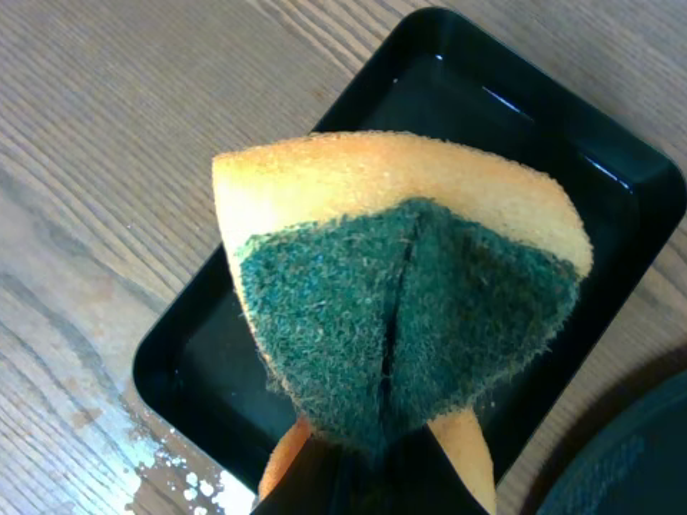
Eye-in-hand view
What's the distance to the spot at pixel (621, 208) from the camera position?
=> The camera is separated from the spot at pixel (621, 208) by 27.1 cm.
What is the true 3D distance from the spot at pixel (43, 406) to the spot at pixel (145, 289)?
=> The spot at pixel (43, 406) and the spot at pixel (145, 289) sit about 9.0 cm from each other.
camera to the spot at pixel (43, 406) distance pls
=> The photo places the spot at pixel (43, 406) at a depth of 28.4 cm.
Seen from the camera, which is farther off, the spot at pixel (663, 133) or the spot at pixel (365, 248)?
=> Of the spot at pixel (663, 133) and the spot at pixel (365, 248), the camera is farther from the spot at pixel (663, 133).
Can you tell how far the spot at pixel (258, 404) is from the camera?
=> From the lens, the spot at pixel (258, 404) is about 27.3 cm away.
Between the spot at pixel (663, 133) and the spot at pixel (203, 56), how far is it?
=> Going straight from the spot at pixel (203, 56) to the spot at pixel (663, 133) covers 29.8 cm.
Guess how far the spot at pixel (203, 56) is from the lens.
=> The spot at pixel (203, 56) lies at roughly 30.7 cm from the camera.
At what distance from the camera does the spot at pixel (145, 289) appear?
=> From where the picture was taken, the spot at pixel (145, 289) is about 28.9 cm away.
